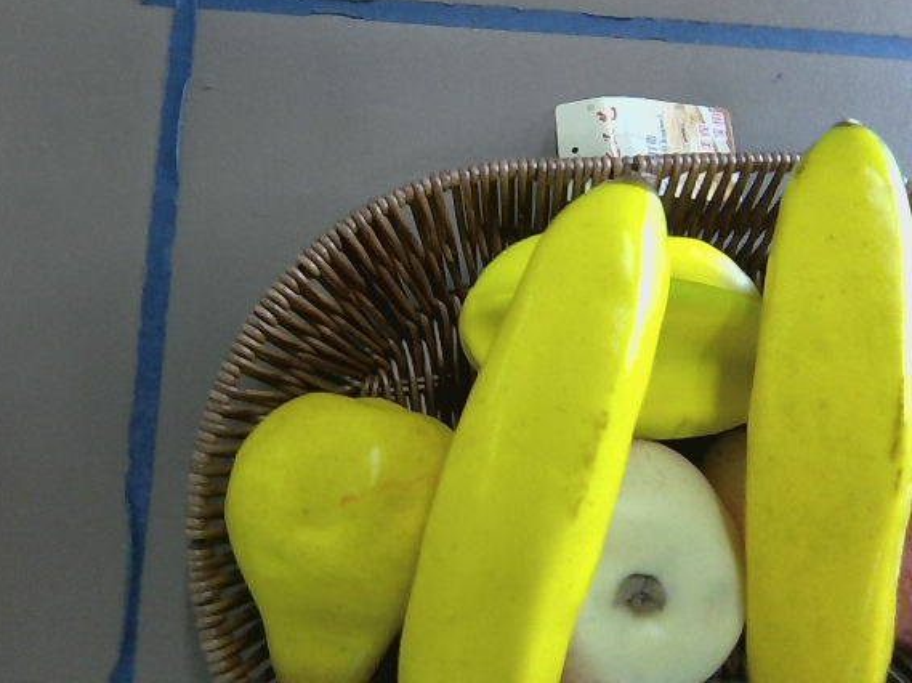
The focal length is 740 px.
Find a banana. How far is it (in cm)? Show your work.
Location: (532, 473)
Edges: (461, 415), (624, 463)
Size in pixels = √((624 − 461)² + (463 − 415)²) = 170 px
Real size ≈ 4.0 cm
Distance from the camera = focal length × real size ÷ size in pixels = 740 × 4.0 ÷ 170 = 17.4 cm
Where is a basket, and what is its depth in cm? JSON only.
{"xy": [358, 321], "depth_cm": 25.9}
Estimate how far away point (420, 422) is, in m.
0.21
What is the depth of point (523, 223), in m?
0.26
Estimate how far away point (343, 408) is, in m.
0.21
